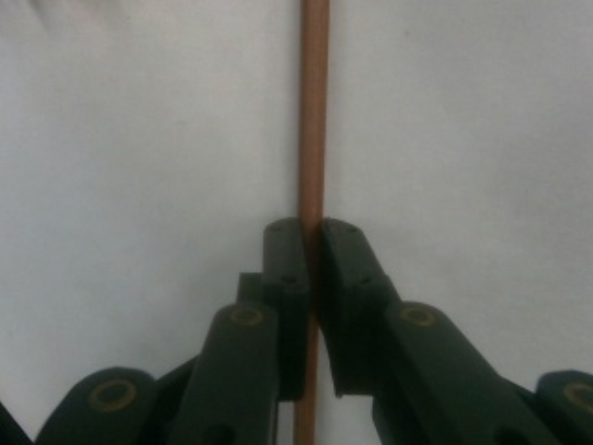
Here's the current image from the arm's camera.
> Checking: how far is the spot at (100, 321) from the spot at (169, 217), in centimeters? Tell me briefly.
About 3.7 cm, straight-line.
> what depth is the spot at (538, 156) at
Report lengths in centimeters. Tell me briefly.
Roughly 11.3 cm.
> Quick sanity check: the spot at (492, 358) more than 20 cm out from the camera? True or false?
False
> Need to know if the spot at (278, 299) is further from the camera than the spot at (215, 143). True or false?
False
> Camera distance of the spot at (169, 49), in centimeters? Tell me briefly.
Close to 10.4 cm.
